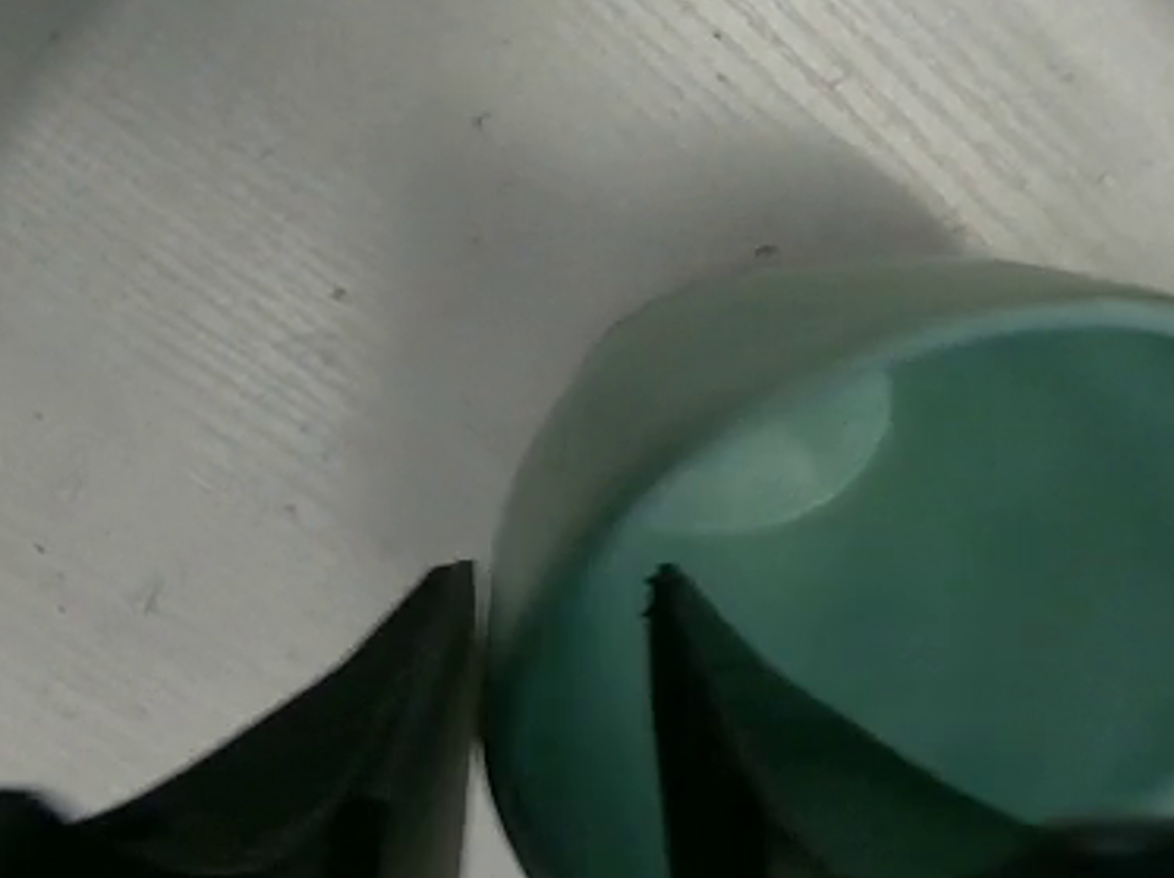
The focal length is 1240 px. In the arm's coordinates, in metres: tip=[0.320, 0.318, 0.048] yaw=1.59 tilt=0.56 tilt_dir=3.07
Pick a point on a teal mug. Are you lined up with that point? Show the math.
Teal mug: pixel (1033, 520)
Going straight down, the gripper lands at: (554, 539)
Error right in the picture ≈ 0.062 m
Error up in the picture ≈ -0.001 m
Picture right, in the arm's axes = (cos(yaw), sin(yaw)) = (cos(1.59), sin(1.59)) = (-0.019, 1.000)
Picture up, in the arm's axes = (-sin(yaw), cos(yaw)) = (-1.000, -0.019)
Move = error right × picture right + error up × picture up = 0.062 × (-0.019, 1.000) + (-0.001) × (-1.000, -0.019) = (0.000, 0.062) m
New position = tip + move = (0.320, 0.318) + (0.000, 0.062) = (0.320, 0.380) m
Distance to move = √(0.000² + 0.062²) = 0.062 m
Lined up (within 0.02 m)? 0.062 ≥ 0.02, so no
